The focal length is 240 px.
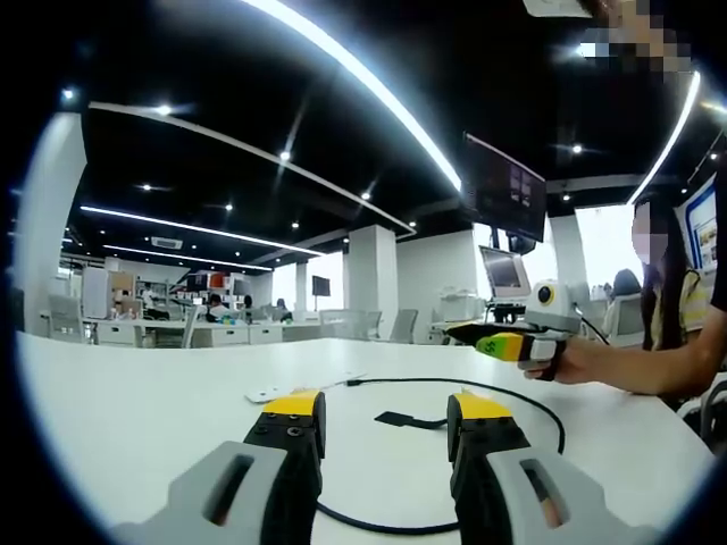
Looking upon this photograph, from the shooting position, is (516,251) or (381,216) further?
(381,216)

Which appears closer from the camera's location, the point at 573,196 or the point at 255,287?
the point at 573,196

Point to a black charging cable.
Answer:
(543,405)

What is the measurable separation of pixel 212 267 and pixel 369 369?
23.262 feet

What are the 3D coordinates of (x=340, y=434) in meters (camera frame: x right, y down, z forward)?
(-0.051, 0.185, 0.243)

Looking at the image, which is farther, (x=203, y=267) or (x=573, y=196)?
(x=203, y=267)

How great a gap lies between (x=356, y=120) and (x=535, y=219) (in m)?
2.133

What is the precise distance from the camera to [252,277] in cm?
600.5

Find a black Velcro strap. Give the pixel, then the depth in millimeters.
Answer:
[398, 421], 278 millimeters

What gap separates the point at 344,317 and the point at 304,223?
9.585ft

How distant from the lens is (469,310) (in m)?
2.275

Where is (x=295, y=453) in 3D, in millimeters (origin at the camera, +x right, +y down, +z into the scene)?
(-27, 55, 57)

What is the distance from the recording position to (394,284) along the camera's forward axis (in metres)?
4.372

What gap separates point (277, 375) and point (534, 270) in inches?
183.74

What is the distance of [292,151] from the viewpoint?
252.1cm

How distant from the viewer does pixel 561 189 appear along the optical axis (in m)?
3.060

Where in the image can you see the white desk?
(136,420)

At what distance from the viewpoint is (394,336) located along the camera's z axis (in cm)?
232.5

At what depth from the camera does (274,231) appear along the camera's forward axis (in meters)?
4.740

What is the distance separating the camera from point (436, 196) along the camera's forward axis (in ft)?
12.478
